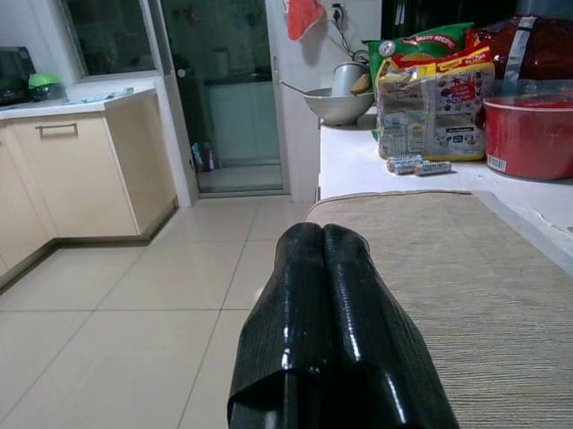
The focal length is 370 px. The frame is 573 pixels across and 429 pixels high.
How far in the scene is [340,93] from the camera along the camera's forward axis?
2.416 ft

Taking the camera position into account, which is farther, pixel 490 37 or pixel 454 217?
pixel 490 37

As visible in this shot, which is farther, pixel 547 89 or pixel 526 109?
pixel 547 89

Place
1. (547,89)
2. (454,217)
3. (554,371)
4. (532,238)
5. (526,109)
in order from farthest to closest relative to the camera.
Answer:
(547,89)
(526,109)
(454,217)
(532,238)
(554,371)

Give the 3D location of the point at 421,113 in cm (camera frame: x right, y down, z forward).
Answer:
(17.8, -14.0, 49.1)

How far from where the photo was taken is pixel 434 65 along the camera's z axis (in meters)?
0.488

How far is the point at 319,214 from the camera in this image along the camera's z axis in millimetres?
392

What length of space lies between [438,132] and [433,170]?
64mm

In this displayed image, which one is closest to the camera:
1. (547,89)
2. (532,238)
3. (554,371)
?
(554,371)

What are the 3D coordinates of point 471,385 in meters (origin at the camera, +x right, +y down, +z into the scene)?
(0.092, 0.087, 0.184)

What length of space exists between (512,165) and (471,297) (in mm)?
262

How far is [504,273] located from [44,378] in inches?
53.11

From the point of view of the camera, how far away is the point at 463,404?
0.175 m

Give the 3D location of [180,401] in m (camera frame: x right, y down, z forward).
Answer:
(-0.307, 0.520, 0.998)

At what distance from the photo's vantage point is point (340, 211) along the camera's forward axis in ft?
1.265

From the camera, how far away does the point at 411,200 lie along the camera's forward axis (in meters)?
0.395

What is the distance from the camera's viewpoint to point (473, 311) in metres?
0.232

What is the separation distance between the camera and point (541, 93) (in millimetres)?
458

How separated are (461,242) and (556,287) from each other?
0.251 feet

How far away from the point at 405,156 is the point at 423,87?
0.320 ft

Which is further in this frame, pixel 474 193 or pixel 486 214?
pixel 474 193

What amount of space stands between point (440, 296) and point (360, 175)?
0.262 m

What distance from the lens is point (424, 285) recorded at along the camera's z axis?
26.1 centimetres
